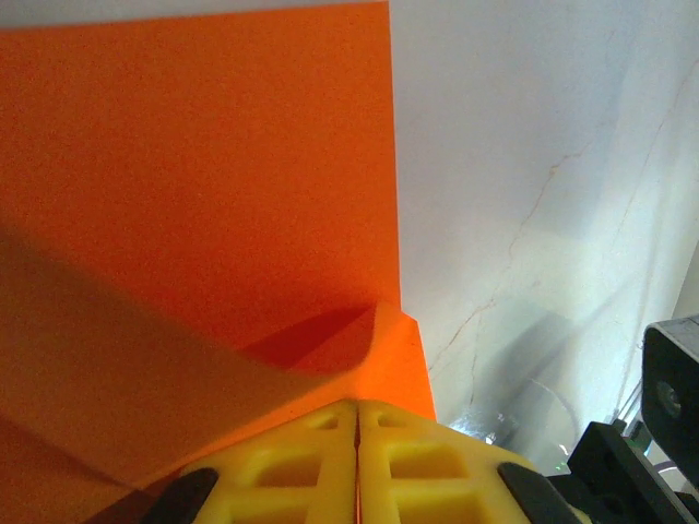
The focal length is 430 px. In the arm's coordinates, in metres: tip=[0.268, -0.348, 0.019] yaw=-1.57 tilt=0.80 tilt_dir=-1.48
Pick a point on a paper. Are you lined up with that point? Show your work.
Paper: pixel (197, 186)
Where the gripper would land, going straight down: (352, 418)
Offset right in the image ≈ -0.028 m
Offset up in the image ≈ 0.056 m
Image right, in the arm's axes = (cos(yaw), sin(yaw)) = (cos(-1.57), sin(-1.57)) = (0.001, -1.000)
Image up, in the arm's axes = (-sin(yaw), cos(yaw)) = (1.000, 0.001)
Move = offset right · image right + offset up · image up = -0.028 · (0.001, -1.000) + 0.056 · (1.000, 0.001) = (0.056, 0.028) m
Goal = tip + move = (0.268, -0.348) + (0.056, 0.028) = (0.324, -0.320) m
Length of the move = √(0.056² + 0.028²) = 0.063 m
Lined up (within 0.02 m)? 0.063 ≥ 0.02, so no
